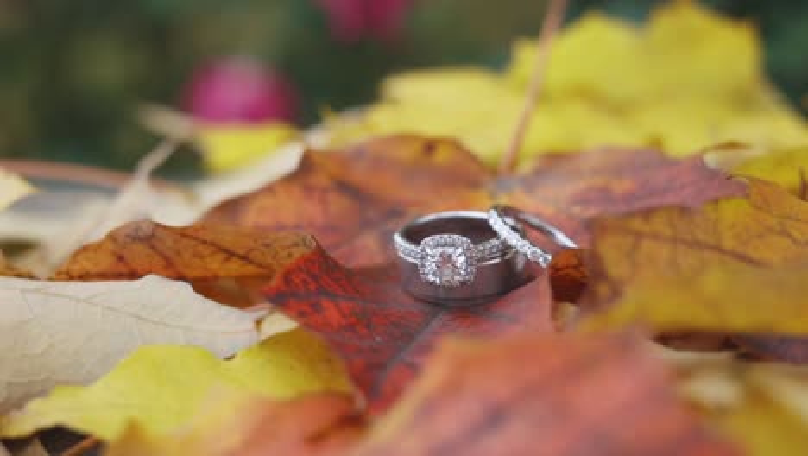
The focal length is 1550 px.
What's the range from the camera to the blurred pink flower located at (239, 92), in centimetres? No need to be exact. 65 cm
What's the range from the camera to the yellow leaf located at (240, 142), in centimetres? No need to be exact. 42 cm
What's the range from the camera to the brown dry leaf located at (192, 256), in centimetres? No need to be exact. 26 cm
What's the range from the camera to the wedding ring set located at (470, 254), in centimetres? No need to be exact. 27 cm
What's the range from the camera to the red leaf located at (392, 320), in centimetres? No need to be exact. 24 cm
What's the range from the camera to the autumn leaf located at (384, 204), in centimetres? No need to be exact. 30 cm
